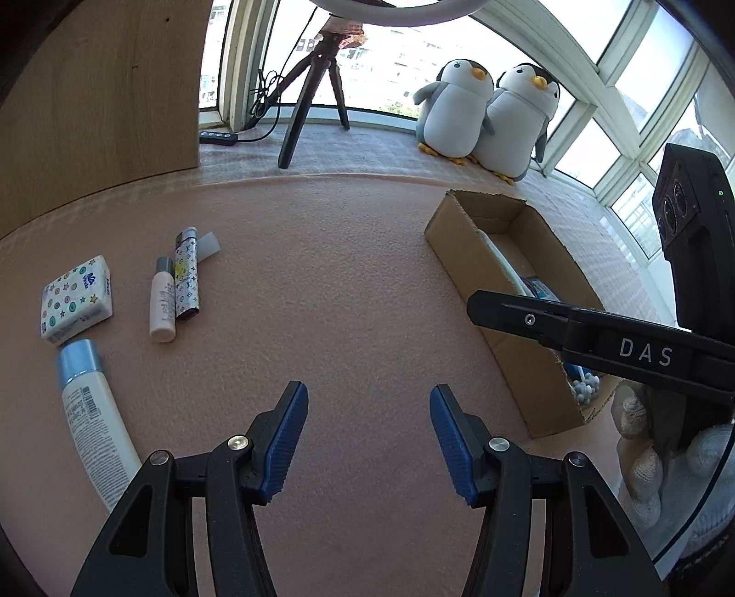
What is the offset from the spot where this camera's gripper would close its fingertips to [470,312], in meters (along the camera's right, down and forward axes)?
(0.053, -0.035, 0.012)

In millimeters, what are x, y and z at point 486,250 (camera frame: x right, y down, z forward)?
(103, -56, 231)

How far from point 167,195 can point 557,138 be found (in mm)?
1006

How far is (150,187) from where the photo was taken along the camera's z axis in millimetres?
238

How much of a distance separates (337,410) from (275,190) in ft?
0.791

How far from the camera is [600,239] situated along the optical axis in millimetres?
640

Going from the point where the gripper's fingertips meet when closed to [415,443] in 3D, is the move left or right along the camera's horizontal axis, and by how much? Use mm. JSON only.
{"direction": "right", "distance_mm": 34}

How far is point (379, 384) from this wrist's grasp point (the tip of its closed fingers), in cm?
7.8

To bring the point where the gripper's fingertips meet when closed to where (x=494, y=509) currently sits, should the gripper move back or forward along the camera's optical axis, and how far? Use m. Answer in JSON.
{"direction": "back", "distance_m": 0.081}

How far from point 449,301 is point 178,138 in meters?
0.366

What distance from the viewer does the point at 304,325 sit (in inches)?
8.36

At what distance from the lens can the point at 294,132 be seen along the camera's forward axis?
0.291 meters

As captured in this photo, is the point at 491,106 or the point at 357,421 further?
the point at 491,106

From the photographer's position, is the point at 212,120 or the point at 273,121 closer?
the point at 212,120

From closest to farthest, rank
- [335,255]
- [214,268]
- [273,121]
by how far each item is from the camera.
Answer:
[214,268] < [335,255] < [273,121]

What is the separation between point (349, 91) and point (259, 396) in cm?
52.1

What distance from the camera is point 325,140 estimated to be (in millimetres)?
384

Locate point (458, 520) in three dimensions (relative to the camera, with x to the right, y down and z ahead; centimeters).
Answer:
(6.6, 15.4, 16.3)

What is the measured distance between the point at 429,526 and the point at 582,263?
570 mm

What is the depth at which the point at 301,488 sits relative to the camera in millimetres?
151

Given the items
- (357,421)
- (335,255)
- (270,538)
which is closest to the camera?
(270,538)

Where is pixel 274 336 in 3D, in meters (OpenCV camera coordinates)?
(-0.070, 0.017, 0.200)

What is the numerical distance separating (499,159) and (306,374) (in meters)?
0.571

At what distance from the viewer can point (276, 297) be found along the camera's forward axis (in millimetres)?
218

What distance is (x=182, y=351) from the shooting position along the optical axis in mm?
171

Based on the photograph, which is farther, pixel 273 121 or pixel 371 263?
pixel 273 121

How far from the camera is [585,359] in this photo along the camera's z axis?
0.236ft
